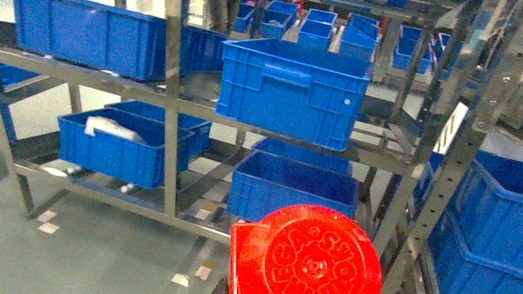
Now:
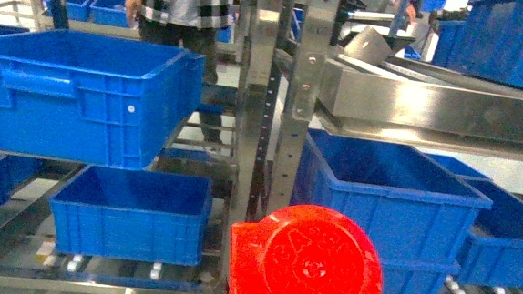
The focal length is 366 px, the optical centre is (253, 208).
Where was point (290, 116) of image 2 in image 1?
[469, 127]
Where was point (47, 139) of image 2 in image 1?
[276, 117]
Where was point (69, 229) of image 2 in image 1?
[241, 197]
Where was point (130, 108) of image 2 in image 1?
[346, 101]
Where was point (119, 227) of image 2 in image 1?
[282, 202]
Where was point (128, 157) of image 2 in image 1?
[333, 139]
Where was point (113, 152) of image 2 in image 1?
[322, 134]
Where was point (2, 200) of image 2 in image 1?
[184, 167]
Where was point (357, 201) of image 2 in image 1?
[522, 212]
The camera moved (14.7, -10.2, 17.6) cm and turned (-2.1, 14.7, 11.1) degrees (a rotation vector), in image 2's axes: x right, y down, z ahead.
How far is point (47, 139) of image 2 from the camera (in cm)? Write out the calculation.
Same point in image 1: (276, 117)
Lens distortion: small
Without the rotation = (276, 117) rotated by (2.1, -14.7, -11.1) degrees = (161, 107)
Disparity in x = 161 − 47 = 114 px
Pixels from centre = 161 − 253 = -92 px
Depth = (focal length × move right − pixels from centre × move ahead) / disparity = (366 × 14.7 − (-92) × 17.6) / 114 = (5380.2 − (-1619.2)) / 114 = 6999.4 / 114 = 61.4 cm
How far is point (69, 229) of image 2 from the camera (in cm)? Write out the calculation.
Same point in image 1: (241, 197)
Lens distortion: small
Without the rotation = (241, 197) rotated by (2.1, -14.7, -11.1) degrees = (141, 195)
Disparity in x = 141 − 69 = 72 px
Pixels from centre = 141 − 253 = -112 px
Depth = (focal length × move right − pixels from centre × move ahead) / disparity = (366 × 14.7 − (-112) × 17.6) / 72 = (5380.2 − (-1971.2)) / 72 = 7351.4 / 72 = 102.1 cm
